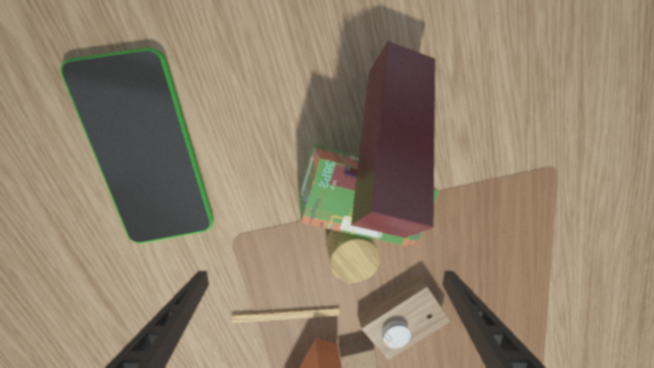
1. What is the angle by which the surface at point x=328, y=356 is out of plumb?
Approximately 0 deg.
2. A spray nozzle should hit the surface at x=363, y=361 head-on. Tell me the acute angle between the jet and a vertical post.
Approximately 0 deg.
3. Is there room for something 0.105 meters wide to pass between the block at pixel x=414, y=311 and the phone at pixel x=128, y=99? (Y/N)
Y.
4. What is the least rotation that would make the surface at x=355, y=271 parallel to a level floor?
Approximately 0 deg.
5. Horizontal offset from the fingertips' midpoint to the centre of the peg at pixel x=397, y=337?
Approximately 0.195 meters.
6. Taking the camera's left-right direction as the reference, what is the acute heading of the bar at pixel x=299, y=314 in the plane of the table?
Approximately 1 deg.
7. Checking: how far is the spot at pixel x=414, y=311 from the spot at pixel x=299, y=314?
Approximately 0.121 meters.
